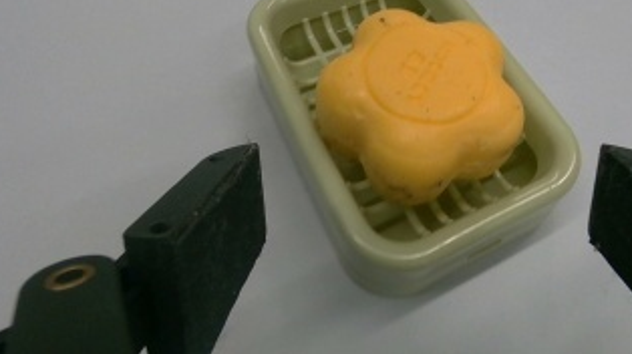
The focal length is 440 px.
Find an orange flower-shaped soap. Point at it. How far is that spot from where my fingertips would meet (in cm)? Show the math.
Where the fingertips would meet: pixel (417, 174), depth ≈ 11.4 cm
Orange flower-shaped soap: pixel (421, 99), depth ≈ 13.0 cm
Ahead = object depth - fingertip depth = 13.0 - 11.4 = 1.6 cm
Right of the fingertips ≈ 0.3 cm
Down from the fingertips ≈ -2.1 cm
Total distance = sqrt(ahead^2 + right^2 + down^2) = sqrt(1.6^2 + 0.3^2 + (-2.1)^2) = 2.7 cm
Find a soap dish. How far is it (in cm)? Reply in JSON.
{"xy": [548, 175], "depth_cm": 13.9}
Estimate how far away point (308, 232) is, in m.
0.157
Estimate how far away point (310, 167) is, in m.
0.138
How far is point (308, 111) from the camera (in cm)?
16.1
